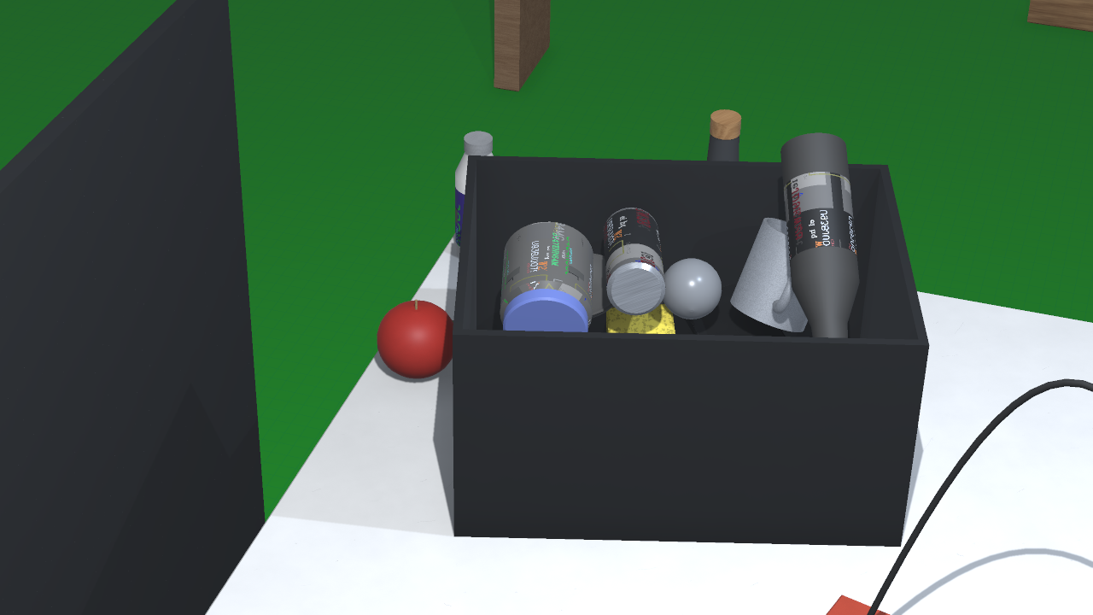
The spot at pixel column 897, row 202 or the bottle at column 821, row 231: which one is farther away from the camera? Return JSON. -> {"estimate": "spot at pixel column 897, row 202"}
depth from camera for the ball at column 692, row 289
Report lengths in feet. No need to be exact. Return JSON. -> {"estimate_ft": 7}
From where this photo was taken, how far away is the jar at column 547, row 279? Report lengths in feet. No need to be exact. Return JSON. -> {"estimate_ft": 6}
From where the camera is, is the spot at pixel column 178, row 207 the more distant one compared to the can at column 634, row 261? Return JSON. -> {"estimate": true}
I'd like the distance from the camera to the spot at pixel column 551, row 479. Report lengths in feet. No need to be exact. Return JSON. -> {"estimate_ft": 6}
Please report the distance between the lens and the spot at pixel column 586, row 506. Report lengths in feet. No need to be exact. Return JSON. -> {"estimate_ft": 6}
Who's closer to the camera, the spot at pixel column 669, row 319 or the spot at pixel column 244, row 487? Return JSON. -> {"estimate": "spot at pixel column 669, row 319"}
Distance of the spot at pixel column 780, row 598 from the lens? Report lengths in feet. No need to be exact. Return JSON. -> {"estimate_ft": 6}
